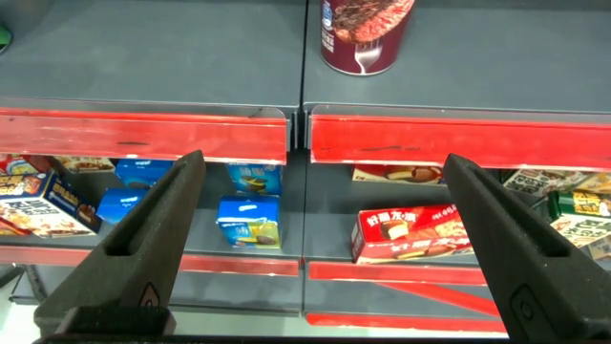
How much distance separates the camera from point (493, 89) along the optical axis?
0.236 meters

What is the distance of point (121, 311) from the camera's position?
61 millimetres

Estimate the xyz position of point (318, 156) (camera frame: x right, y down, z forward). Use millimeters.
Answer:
(12, -13, 246)

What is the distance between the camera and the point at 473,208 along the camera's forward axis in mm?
104

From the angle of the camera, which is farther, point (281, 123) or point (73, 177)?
point (73, 177)

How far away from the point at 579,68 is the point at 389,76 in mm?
152

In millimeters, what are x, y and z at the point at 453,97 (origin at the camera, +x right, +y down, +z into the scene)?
(112, -56, 232)

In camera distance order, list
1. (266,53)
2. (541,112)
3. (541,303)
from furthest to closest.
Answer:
(266,53), (541,112), (541,303)

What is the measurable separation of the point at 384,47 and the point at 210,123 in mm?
140

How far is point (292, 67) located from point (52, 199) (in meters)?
0.445

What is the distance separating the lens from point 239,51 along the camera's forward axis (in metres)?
0.306

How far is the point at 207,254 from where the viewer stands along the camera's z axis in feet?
1.769

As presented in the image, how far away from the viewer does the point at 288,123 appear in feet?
0.772

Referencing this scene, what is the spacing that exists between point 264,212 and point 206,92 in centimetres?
21.2

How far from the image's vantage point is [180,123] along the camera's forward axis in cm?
23.7

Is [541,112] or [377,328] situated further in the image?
[377,328]

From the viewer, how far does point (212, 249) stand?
53.9 cm
